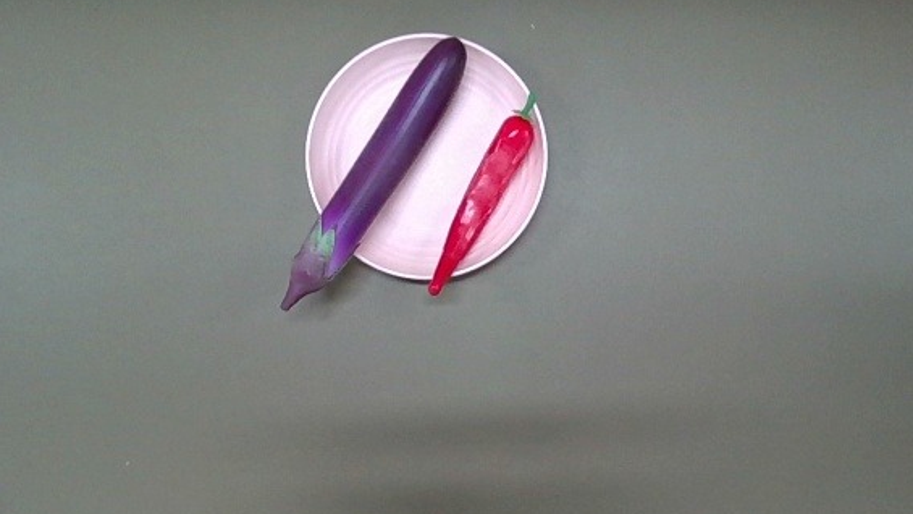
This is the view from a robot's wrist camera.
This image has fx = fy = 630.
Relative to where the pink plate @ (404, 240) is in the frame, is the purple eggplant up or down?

up

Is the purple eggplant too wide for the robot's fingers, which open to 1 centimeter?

yes

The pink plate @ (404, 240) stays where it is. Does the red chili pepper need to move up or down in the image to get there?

down

